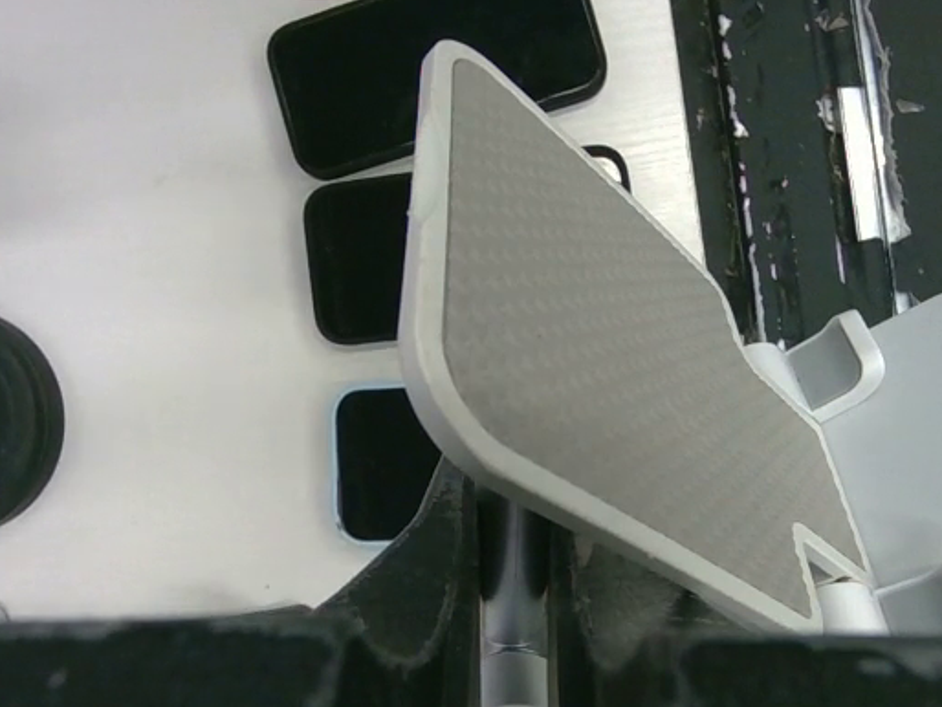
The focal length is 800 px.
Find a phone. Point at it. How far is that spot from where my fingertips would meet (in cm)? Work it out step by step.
Where the fingertips would meet: at (520, 468), depth ≈ 14.9 cm
Phone: at (504, 4), depth ≈ 36.1 cm
Ahead = object depth − fingertip depth = 36.1 − 14.9 = 21.2 cm
Right of the fingertips ≈ -1.0 cm
Down from the fingertips ≈ -18.5 cm
Straight-line distance = √(ahead² + right² + down²) = √(21.2² + (-1.0)² + (-18.5)²) = 28.2 cm
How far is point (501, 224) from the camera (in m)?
0.087
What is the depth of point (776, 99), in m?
0.358
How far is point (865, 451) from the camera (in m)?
0.132
